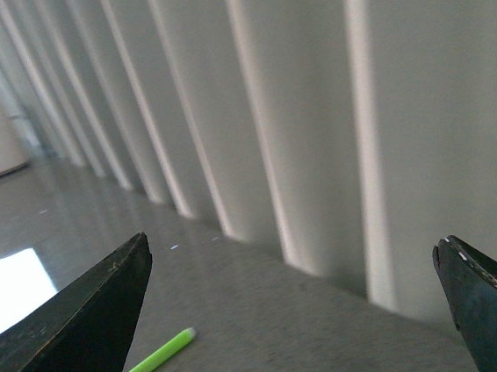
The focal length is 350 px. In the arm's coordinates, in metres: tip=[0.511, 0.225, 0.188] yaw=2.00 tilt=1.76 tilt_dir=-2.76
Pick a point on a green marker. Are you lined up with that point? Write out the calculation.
Green marker: pixel (162, 355)
Spot straight below the gripper: below the picture
Error right in the picture: about -0.186 m
Error up in the picture: about 0.237 m
Picture right, in the arm's axes = (cos(yaw), sin(yaw)) = (cos(2.00), sin(2.00)) = (-0.416, 0.909)
Picture up, in the arm's axes = (-sin(yaw), cos(yaw)) = (-0.909, -0.416)
Move = error right * picture right + error up * picture up = -0.186 * (-0.416, 0.909) + 0.237 * (-0.909, -0.416) = (-0.138, -0.268) m
Goal = tip + move = (0.511, 0.225) + (-0.138, -0.268) = (0.373, -0.043) m
Distance to move = sqrt((-0.138)^2 + (-0.268)^2) = 0.301 m
Lined up (within 0.02 m)? 0.301 >= 0.02, so no
